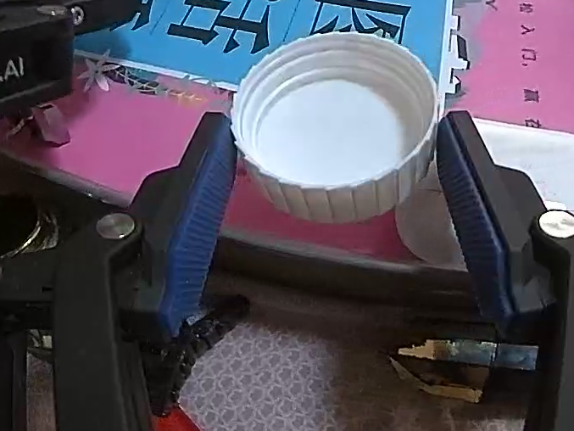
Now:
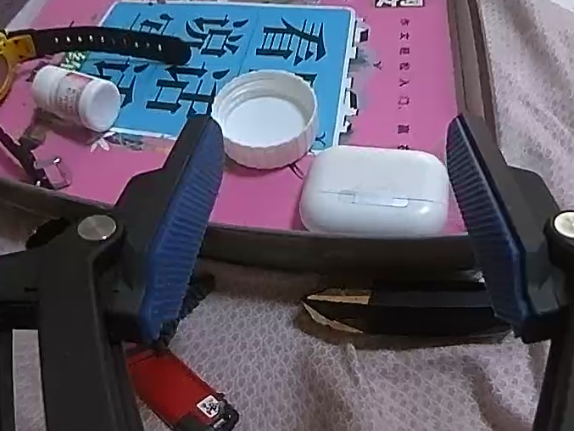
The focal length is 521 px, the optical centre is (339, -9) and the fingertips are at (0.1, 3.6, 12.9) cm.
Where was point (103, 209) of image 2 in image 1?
[117, 203]
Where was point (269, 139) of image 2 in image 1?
[346, 101]
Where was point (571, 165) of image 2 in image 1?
out of view
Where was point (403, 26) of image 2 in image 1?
out of view
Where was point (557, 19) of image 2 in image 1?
out of view
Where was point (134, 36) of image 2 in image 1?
out of view
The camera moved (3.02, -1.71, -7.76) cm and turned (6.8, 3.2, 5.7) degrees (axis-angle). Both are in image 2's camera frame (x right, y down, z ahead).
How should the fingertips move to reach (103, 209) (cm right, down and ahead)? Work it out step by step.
In image 1: (117, 203)
Lens distortion: too large to triangulate
Depth ≈ 17.9 cm
Right of the camera ≈ -9.4 cm
Down from the camera ≈ 8.6 cm
Offset = (right, down, depth) - fingertips = (-9.4, 8.6, 17.9) - (0.1, 3.6, 12.9) = (-9.5, 5.0, 5.0) cm
Between the fingers? no
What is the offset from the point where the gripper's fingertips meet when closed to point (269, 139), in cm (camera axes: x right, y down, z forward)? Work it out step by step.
In image 1: (346, 101)
Lens distortion: small
Without the rotation = (346, 101) rotated by (-6.8, -3.2, -5.7) degrees = (331, 168)
Parallax in x = 331 - 269 = 62 px
Pixels from centre = 331 - 339 = -8 px
Depth = (focal length × move right - pixels from centre × move ahead) / parallax = (521 × 3.02 - (-8) × (-7.76)) / 62 = (1573.42 - 62.08) / 62 = 1511.34 / 62 = 24.4 cm
Right of the camera ≈ -3.4 cm
Down from the camera ≈ 7.2 cm
Offset = (right, down, depth) - fingertips = (-3.4, 7.2, 24.4) - (0.1, 3.6, 12.9) = (-3.5, 3.6, 11.5) cm
Between the fingers? no
